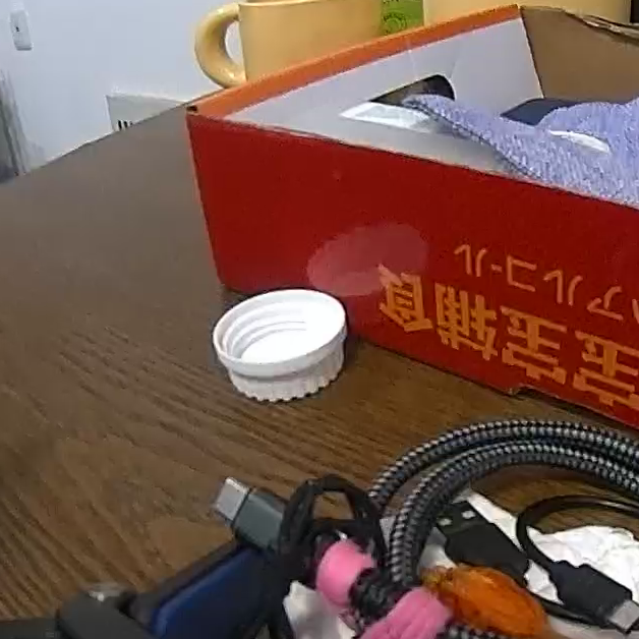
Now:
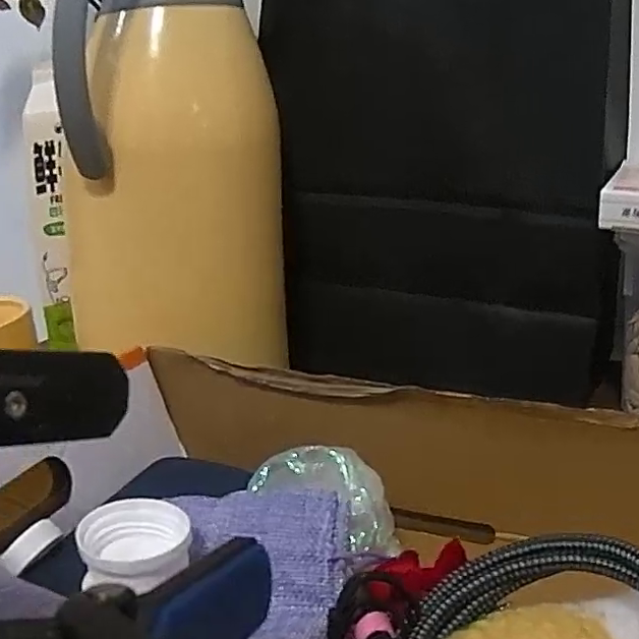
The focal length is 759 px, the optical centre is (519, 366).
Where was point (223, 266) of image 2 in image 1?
out of view
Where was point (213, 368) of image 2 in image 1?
[590, 25]
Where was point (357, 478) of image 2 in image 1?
out of view
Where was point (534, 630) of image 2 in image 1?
out of view
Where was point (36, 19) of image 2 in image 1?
out of view
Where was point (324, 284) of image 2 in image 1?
out of view
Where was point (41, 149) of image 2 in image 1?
out of view
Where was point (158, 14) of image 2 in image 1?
out of view
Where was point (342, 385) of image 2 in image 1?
out of view
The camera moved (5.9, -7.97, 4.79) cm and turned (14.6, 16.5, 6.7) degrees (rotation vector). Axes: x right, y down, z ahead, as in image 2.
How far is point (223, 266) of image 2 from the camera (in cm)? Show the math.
In image 1: out of view, so can't triangulate
Depth ≈ 39.9 cm
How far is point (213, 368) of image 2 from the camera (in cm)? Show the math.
In image 1: (590, 25)
Lens distortion: too large to triangulate
Depth ≈ 35.0 cm
